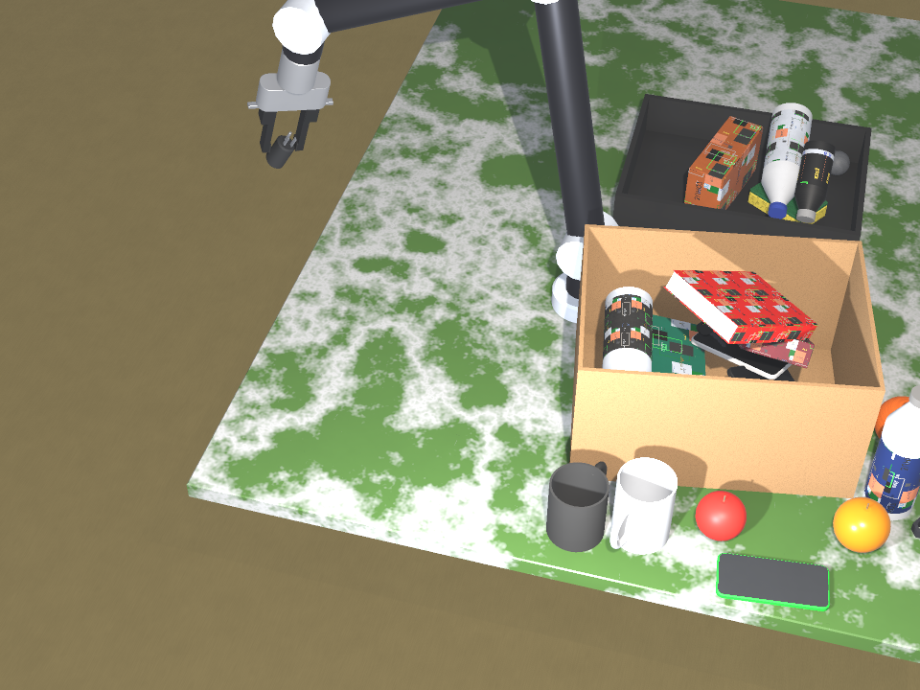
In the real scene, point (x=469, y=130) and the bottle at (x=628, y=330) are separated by 0.73 metres, point to point.
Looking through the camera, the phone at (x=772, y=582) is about 1.94 metres away.
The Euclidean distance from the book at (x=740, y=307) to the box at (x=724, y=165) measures 0.52 metres.
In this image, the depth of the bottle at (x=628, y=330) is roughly 2.08 metres.
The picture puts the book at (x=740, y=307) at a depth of 1.98 metres.
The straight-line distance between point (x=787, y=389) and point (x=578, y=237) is 0.44 metres.
